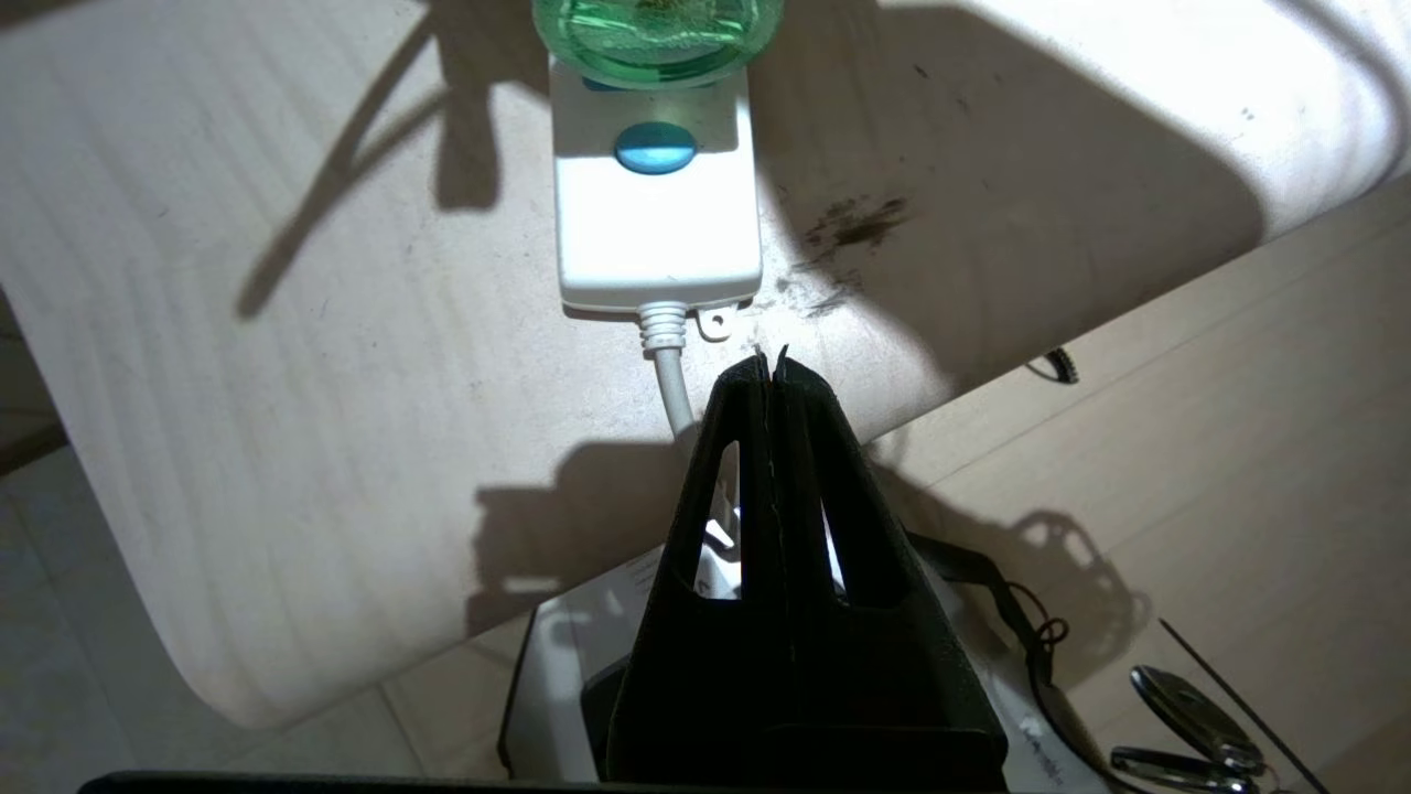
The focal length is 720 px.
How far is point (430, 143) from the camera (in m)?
0.219
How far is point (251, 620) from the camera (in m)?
0.202
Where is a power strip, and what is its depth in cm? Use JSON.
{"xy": [658, 208], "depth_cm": 19.1}
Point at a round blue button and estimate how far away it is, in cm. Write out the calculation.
Location: (655, 148)
Edge pixels: (613, 148), (697, 148)
Apparent size = 697 - 613 = 84 px
Physical size ≈ 2.2 cm
Distance from the camera = focal length * physical size / apparent size = 720 * 2.2 / 84 = 18.9 cm
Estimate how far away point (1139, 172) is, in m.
0.236
